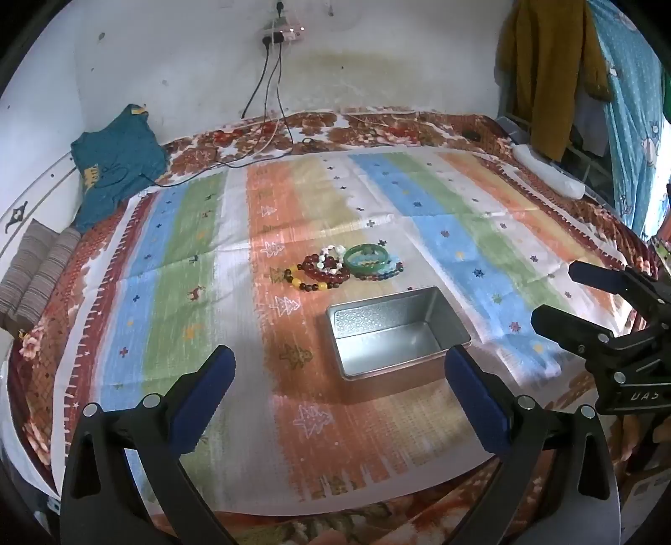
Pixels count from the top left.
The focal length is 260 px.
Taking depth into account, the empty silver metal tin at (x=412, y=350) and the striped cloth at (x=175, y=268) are 16.2 in apart.
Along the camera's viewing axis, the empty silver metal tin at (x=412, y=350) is 12.0 in out.
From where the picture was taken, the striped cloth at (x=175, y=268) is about 15.6 in away.
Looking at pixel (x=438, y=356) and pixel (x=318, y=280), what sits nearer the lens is pixel (x=438, y=356).
